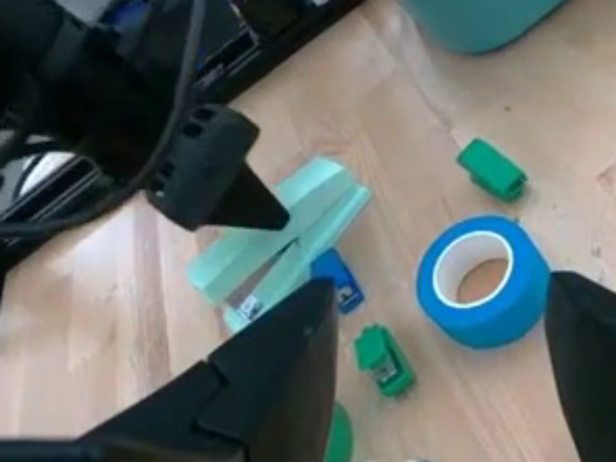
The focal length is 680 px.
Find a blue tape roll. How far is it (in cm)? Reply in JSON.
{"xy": [485, 323], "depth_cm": 31.1}
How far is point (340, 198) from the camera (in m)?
0.423
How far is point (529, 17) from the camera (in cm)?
43.4
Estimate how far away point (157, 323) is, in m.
0.473
